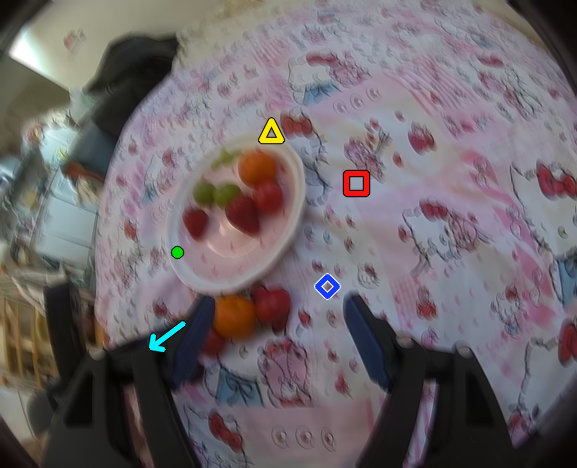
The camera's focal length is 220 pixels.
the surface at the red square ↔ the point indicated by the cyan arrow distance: 0.197m
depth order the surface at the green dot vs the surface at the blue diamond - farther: the surface at the green dot
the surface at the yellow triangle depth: 0.255m
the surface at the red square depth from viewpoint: 0.192m
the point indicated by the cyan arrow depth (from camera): 0.067m
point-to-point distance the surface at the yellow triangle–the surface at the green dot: 0.194m
